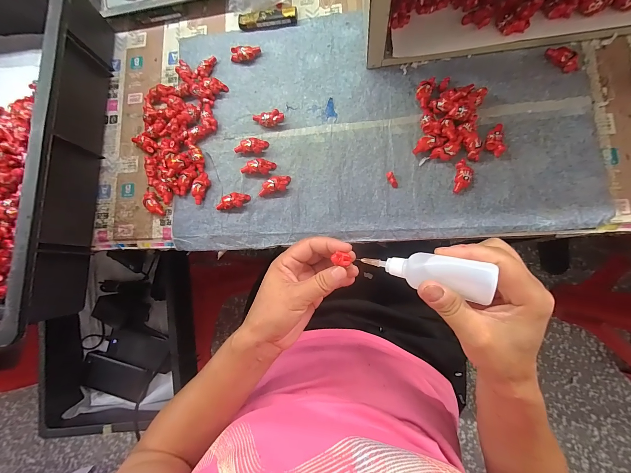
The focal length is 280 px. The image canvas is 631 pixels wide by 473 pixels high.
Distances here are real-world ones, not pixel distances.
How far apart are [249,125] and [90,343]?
25.26 inches

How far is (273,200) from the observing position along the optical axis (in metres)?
0.345

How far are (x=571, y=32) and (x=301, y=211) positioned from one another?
0.363m

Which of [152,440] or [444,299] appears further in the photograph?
[152,440]

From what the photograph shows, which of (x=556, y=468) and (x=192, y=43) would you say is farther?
(x=192, y=43)

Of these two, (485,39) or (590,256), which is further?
(590,256)

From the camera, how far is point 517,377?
0.216 m

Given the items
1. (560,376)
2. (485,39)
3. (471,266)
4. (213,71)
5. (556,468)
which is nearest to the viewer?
(471,266)

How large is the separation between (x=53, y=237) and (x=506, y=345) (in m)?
0.453

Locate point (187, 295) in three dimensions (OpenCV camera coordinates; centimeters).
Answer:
(-27.1, 12.4, 58.2)

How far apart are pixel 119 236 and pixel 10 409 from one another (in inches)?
59.99

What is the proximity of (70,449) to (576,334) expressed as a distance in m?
1.909

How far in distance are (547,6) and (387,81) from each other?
0.590 ft

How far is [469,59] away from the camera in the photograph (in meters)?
0.331

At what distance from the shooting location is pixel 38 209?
28.9 centimetres

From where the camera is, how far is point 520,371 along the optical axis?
0.215 m

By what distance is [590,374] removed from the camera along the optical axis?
873 mm

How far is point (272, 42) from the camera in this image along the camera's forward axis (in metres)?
0.371

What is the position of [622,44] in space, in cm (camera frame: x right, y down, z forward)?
(34.4, -21.5, 30.9)

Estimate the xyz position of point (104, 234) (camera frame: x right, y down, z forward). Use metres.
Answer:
(-0.284, -0.002, 0.371)

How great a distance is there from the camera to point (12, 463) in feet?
3.828

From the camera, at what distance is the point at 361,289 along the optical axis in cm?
60.6

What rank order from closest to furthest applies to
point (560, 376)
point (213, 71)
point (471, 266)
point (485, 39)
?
point (471, 266)
point (485, 39)
point (213, 71)
point (560, 376)
